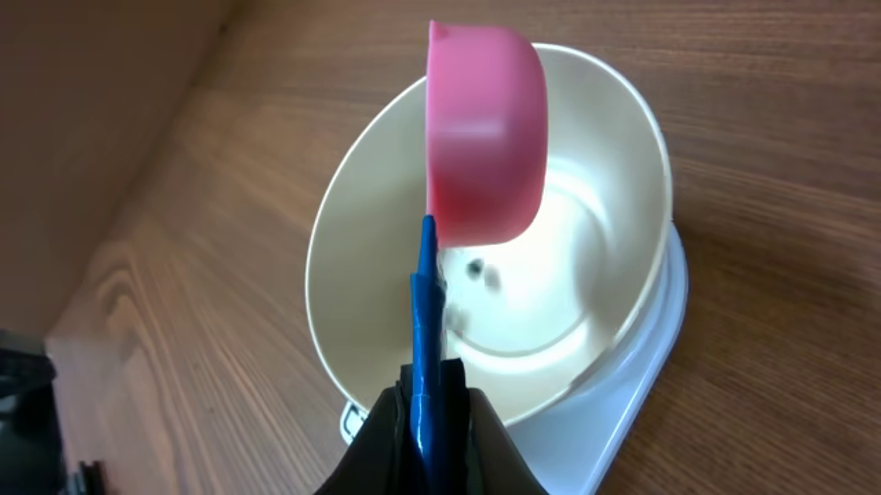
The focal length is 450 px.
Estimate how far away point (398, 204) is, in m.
0.256
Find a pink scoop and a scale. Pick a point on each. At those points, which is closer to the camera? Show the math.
Pink scoop: pixel (487, 94), depth ~ 11.9 cm
Scale: pixel (567, 439), depth ~ 20.1 cm
Compare the depths: 11.9 < 20.1
Closer to the camera: pink scoop
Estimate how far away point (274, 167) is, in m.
0.490
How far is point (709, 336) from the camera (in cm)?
20.4
